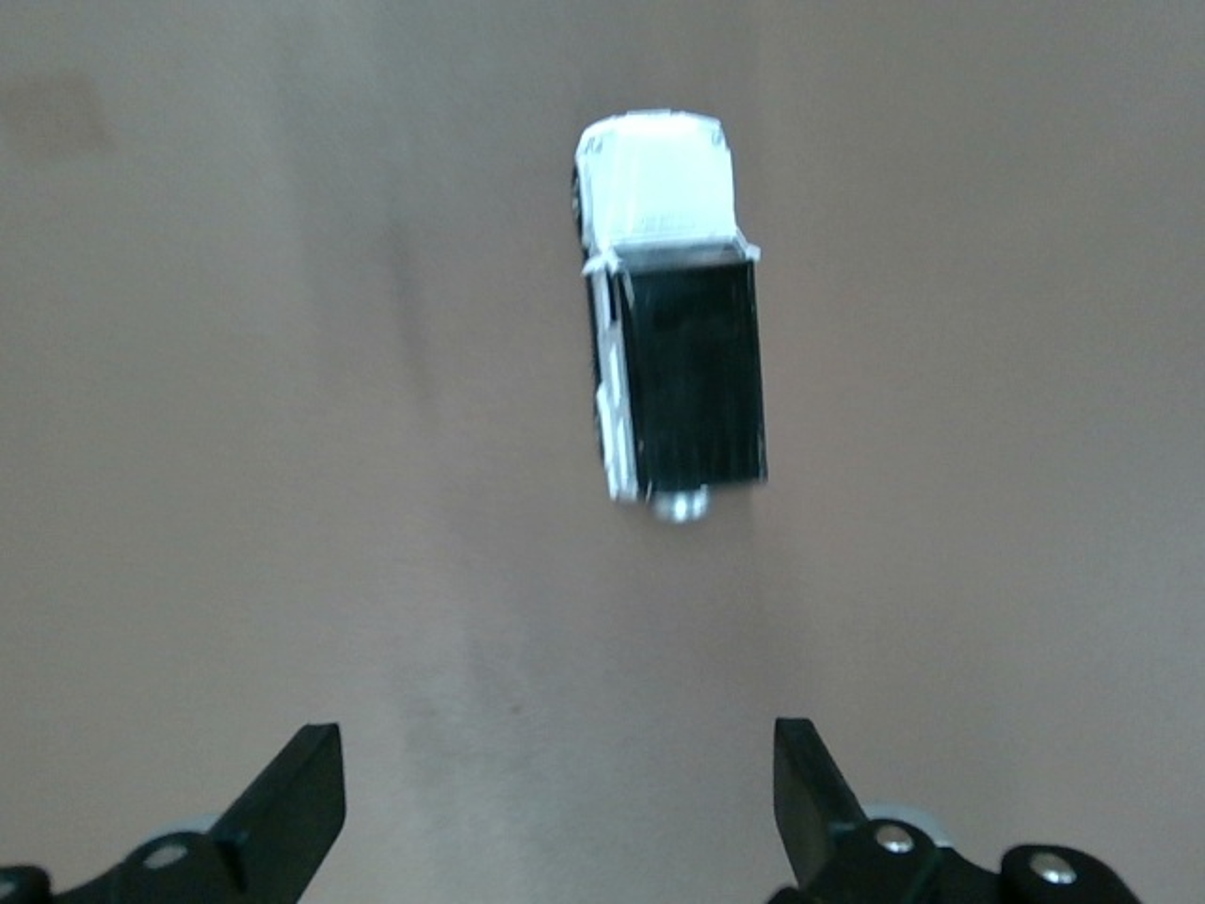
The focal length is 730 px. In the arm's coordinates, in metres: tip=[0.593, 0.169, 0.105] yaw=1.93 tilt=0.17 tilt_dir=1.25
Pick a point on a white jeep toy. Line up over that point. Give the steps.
White jeep toy: at (673, 311)
Where the gripper would land: (541, 570)
Error right in the image ≈ 0.041 m
Error up in the image ≈ 0.094 m
Image right, in the arm's axes = (cos(yaw), sin(yaw)) = (cos(1.93), sin(1.93)) = (-0.352, 0.936)
Image up, in the arm's axes = (-sin(yaw), cos(yaw)) = (-0.936, -0.352)
Move = error right × image right + error up × image up = 0.041 × (-0.352, 0.936) + 0.094 × (-0.936, -0.352) = (-0.102, 0.005) m
New position = tip + move = (0.593, 0.169) + (-0.102, 0.005) = (0.491, 0.174) m
Distance to move = √((-0.102)² + 0.005²) = 0.102 m
Lined up before moving (within 0.02 m)? 0.102 ≥ 0.02, so no
